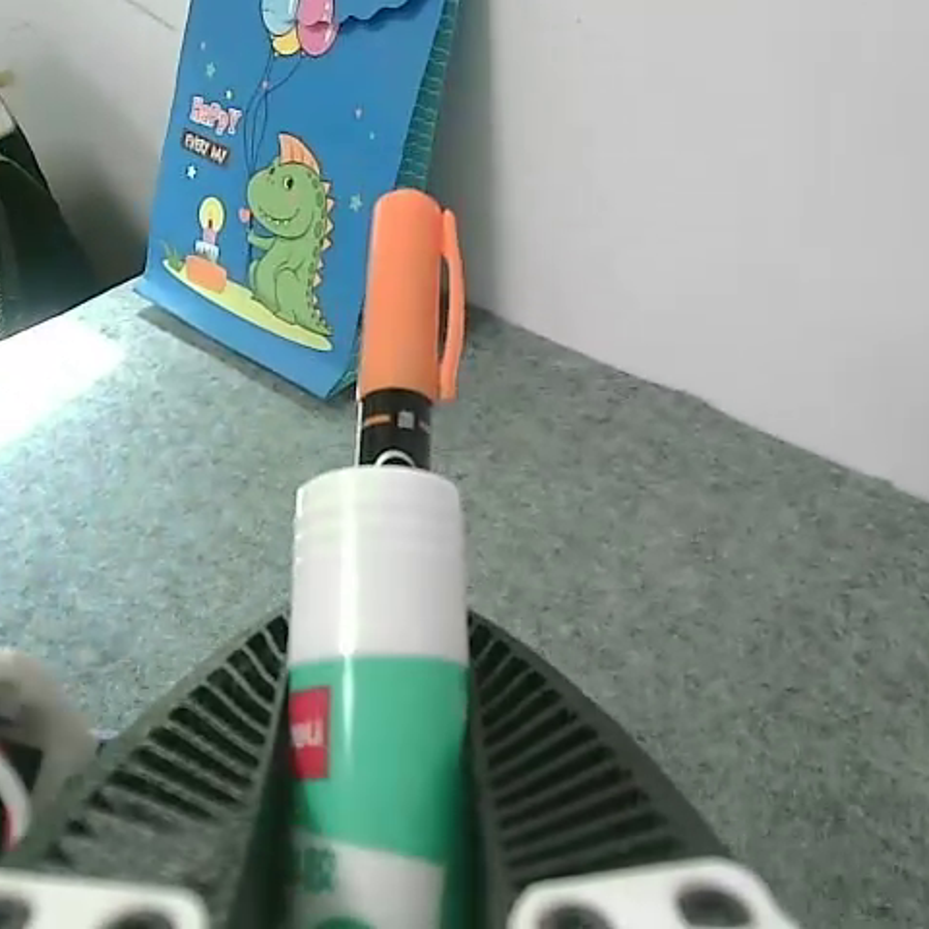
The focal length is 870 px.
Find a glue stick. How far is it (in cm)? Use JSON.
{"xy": [378, 604], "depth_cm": 10.9}
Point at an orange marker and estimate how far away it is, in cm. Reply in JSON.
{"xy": [409, 372], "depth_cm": 12.0}
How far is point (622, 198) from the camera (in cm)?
45.0
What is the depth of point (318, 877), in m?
0.100
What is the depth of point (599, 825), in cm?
8.7
